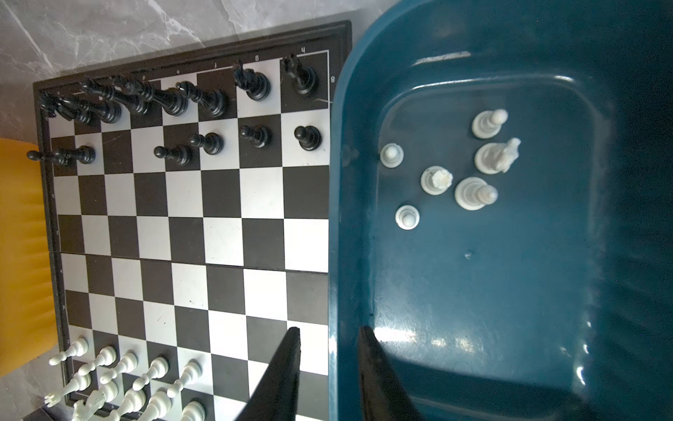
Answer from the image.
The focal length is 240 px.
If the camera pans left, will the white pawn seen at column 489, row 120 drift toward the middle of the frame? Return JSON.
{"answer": "no"}
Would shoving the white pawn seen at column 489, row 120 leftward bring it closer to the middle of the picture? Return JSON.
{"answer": "yes"}
